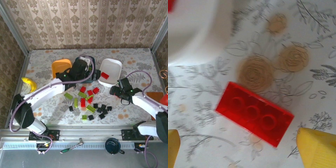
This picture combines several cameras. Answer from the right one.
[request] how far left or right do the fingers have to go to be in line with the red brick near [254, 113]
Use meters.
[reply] right 0.015 meters
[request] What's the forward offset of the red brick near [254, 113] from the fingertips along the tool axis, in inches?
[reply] 1.1 inches
